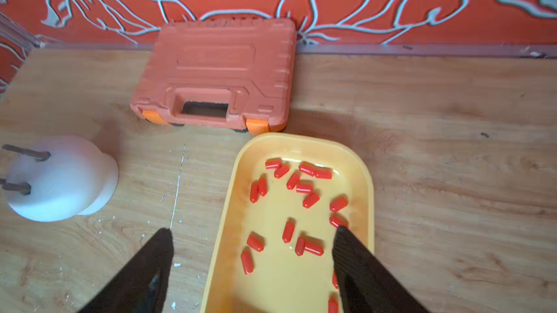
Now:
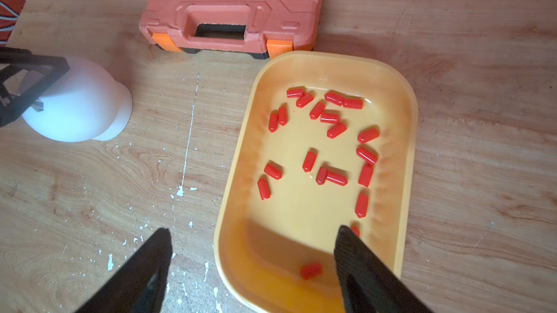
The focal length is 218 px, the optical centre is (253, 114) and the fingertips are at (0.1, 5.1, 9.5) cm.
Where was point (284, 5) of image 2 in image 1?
[259, 91]
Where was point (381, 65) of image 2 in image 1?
[341, 146]
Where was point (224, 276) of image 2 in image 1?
out of view
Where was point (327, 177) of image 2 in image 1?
[305, 248]
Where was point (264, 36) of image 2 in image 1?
[244, 117]
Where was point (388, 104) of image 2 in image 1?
[351, 176]
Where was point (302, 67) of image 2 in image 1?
[277, 143]
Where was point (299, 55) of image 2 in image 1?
[273, 136]
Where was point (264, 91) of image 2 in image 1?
[245, 164]
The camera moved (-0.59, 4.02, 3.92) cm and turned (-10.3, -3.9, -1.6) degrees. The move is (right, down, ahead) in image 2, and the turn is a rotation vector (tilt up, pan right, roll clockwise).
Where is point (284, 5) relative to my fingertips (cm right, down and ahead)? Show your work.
Match in image 1: (259, 91)
Lens distortion: small, but non-square pixels can throw off triangulation
Depth ≈ 28.5 cm
Right of the camera ≈ 4.0 cm
Down from the camera ≈ -13.3 cm
Offset = (right, down, depth) - fingertips = (4.0, -13.3, 28.5) - (0.1, 5.1, 9.5) = (3.9, -18.4, 19.0) cm
Would closing now pinch that exact spot? no
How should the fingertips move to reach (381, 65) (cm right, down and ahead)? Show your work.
Match in image 1: (341, 146)
Lens distortion: small, but non-square pixels can throw off triangulation
Depth ≈ 22.6 cm
Right of the camera ≈ 13.3 cm
Down from the camera ≈ -4.7 cm
Offset = (right, down, depth) - fingertips = (13.3, -4.7, 22.6) - (0.1, 5.1, 9.5) = (13.2, -9.8, 13.1) cm
Would closing now pinch that exact spot? no
